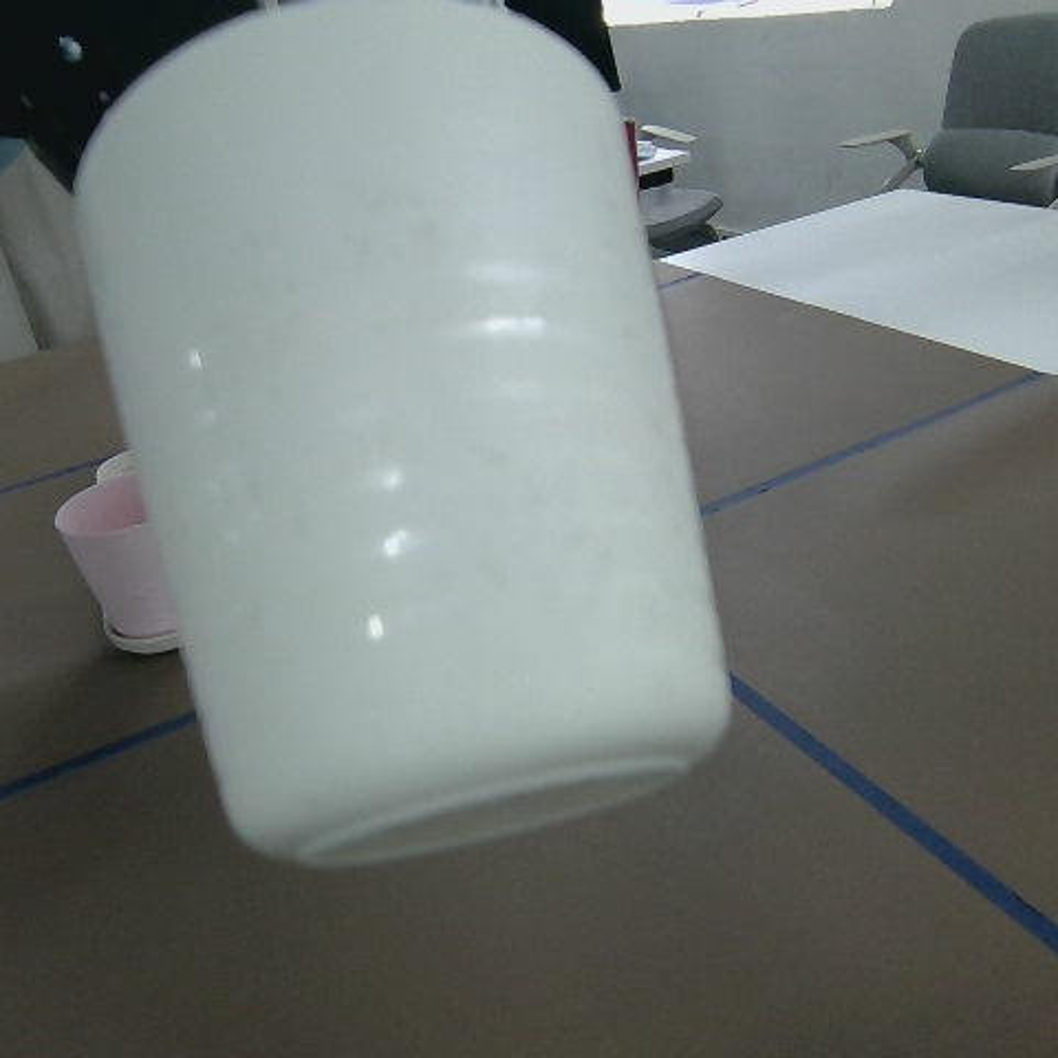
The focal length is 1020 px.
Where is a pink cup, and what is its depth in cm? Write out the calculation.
Pixel: (102, 523)
Edge pixels: (91, 488), (139, 637)
Size in pixels = sqrt((139 - 91)^2 + (637 - 488)^2) = 157 px
Physical size: about 9.3 cm
Distance = focal length * physical size / size in pixels = 1020 * 9.3 / 157 = 60.4 cm
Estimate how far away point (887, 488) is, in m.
0.634
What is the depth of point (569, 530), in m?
0.110
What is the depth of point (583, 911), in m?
0.392
